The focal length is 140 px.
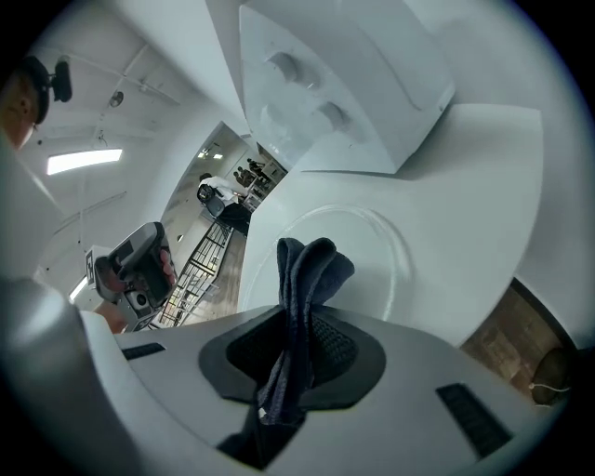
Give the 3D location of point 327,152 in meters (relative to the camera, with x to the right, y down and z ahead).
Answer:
(0.049, -0.137, 0.212)

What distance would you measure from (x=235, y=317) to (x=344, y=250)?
131 mm

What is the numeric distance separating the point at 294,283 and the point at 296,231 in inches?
7.77

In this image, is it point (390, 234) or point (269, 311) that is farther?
point (390, 234)

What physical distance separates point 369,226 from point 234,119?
3276 millimetres

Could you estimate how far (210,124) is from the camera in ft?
6.983

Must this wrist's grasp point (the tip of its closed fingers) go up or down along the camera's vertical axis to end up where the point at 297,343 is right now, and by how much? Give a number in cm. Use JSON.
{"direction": "down", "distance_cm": 1.9}

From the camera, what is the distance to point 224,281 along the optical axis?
9.508 feet

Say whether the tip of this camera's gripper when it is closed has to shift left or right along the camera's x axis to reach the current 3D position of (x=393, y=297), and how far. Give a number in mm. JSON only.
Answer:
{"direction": "right", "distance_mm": 82}

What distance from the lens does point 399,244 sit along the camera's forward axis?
0.114 m

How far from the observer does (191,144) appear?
2.200m

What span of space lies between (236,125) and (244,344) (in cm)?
330.5

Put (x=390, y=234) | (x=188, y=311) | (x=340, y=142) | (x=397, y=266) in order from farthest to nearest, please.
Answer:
(x=188, y=311) → (x=340, y=142) → (x=390, y=234) → (x=397, y=266)

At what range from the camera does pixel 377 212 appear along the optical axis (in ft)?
0.504

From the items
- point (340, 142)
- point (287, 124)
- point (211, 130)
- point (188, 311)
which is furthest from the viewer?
point (188, 311)

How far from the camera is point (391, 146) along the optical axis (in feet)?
0.379

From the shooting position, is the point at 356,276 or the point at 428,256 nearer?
the point at 428,256

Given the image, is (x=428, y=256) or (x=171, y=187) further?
(x=171, y=187)

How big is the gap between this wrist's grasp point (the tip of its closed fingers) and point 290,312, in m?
0.022

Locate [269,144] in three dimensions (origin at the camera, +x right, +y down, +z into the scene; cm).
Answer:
(-10.1, -31.0, 43.1)

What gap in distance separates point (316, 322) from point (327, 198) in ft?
0.745

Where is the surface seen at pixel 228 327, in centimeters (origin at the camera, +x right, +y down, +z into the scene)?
(-3.8, 5.0, 6.3)

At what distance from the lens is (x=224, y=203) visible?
1847 millimetres

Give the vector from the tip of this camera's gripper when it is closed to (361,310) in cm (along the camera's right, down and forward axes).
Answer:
(6.1, 1.3, 0.0)

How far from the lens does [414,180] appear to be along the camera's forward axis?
0.438 ft

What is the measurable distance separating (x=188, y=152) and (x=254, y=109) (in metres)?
3.326

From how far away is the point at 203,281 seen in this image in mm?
3241
